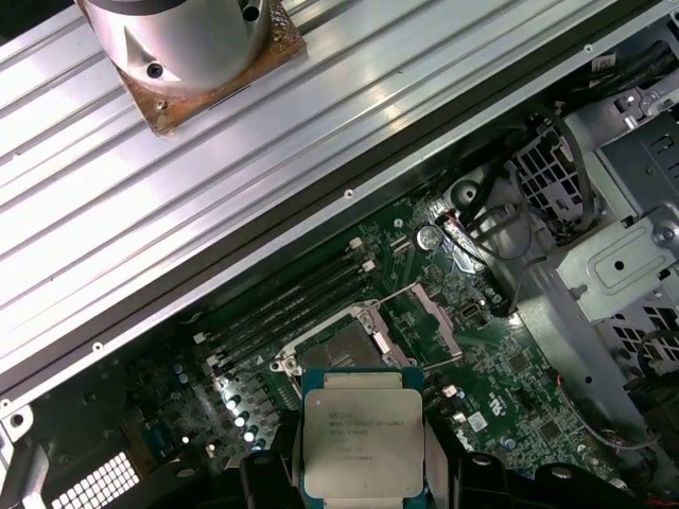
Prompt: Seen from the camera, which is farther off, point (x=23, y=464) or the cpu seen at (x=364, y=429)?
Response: Probably point (x=23, y=464).

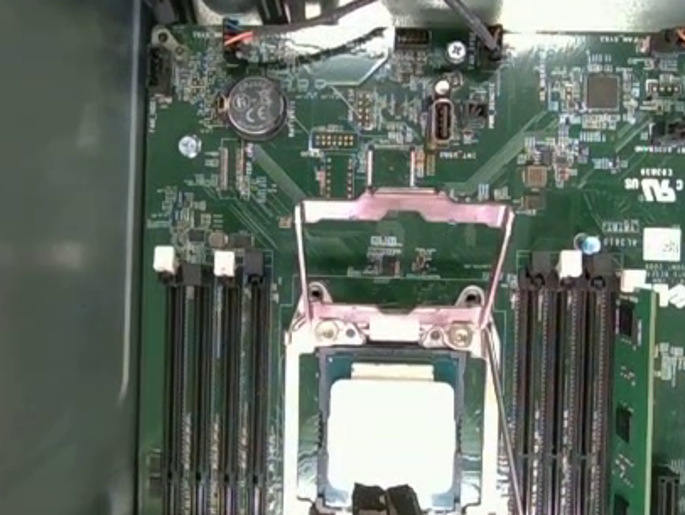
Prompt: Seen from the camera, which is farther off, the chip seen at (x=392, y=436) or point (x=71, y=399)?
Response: Probably the chip seen at (x=392, y=436).

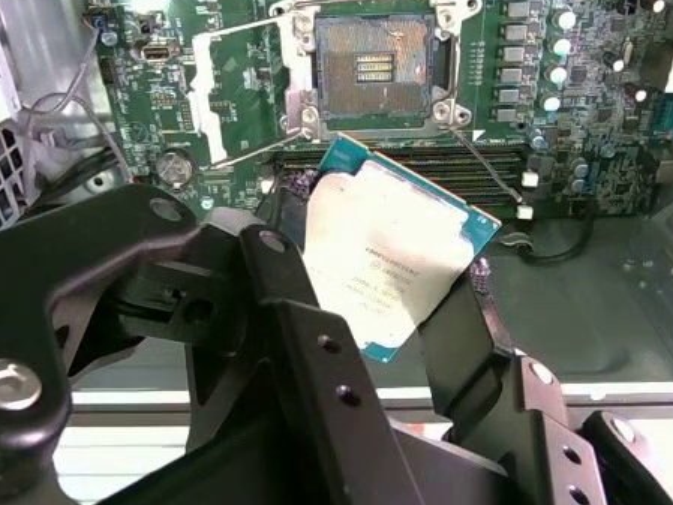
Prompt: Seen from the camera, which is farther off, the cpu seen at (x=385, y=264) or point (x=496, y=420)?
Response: Probably the cpu seen at (x=385, y=264).

